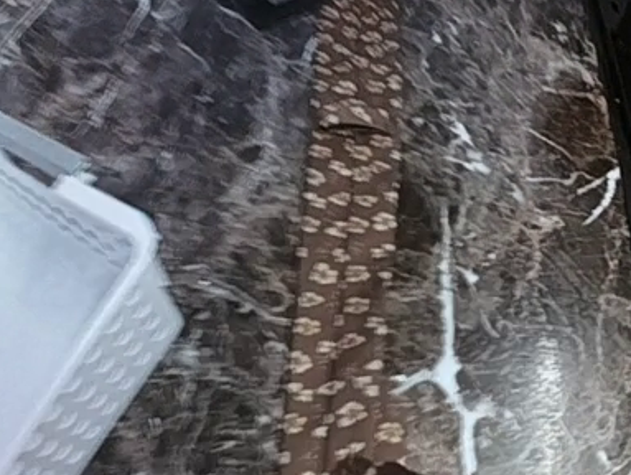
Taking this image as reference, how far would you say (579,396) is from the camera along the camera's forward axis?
0.858 ft

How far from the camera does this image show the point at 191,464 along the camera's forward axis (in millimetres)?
256

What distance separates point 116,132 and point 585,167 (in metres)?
0.313

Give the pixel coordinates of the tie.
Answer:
(350, 215)

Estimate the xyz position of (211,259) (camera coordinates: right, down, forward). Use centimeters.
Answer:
(-5.8, 1.2, 31.3)

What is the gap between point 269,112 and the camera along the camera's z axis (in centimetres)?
36.9

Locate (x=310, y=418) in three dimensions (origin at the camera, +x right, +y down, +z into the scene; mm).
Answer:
(-3, 87, 264)

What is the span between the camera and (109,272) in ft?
0.986

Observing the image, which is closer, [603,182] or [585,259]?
[585,259]

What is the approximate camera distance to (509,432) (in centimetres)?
25.6

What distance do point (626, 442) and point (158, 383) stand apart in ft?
0.798

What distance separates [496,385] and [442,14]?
0.293 m

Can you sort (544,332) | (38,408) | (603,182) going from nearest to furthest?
1. (38,408)
2. (544,332)
3. (603,182)

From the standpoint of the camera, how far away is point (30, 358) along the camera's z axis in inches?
11.08

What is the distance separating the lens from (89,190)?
237 millimetres

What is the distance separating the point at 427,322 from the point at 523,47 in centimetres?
24.0

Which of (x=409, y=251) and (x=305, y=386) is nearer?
(x=305, y=386)

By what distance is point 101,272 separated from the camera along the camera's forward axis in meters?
0.303
